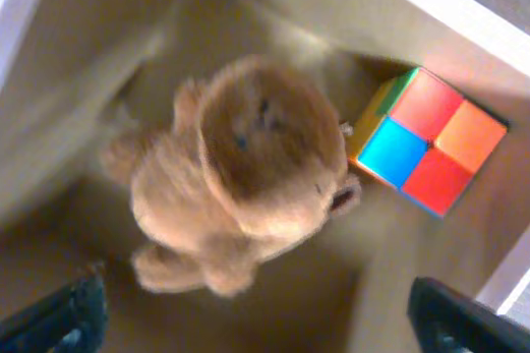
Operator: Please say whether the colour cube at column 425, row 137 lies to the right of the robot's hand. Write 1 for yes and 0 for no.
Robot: 1
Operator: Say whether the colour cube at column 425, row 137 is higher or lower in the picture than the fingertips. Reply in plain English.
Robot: The colour cube at column 425, row 137 is higher in the picture.
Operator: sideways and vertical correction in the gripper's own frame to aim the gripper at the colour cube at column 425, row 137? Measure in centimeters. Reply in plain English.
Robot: Aligning the claw with the colour cube at column 425, row 137 in the tool frame takes 7.4 cm right and 2.3 cm up.
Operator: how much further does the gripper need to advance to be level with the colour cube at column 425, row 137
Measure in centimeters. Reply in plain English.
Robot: Along where the gripper points, the separation between its tips and the colour cube at column 425, row 137 is 7.0 cm.
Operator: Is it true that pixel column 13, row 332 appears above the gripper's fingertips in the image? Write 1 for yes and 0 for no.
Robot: 0.
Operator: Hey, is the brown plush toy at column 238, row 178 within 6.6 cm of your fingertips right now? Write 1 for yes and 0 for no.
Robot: 1
